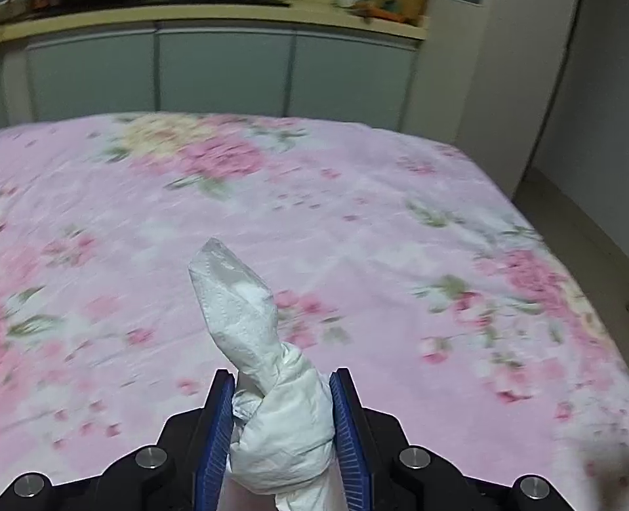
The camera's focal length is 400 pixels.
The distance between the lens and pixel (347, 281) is 26.3 cm.
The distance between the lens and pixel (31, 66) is 78.8 cm.
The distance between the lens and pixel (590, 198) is 191.1 cm.
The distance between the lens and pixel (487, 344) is 23.8 cm.
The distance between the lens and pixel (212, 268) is 11.0 cm.
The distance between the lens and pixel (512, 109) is 97.5 cm.
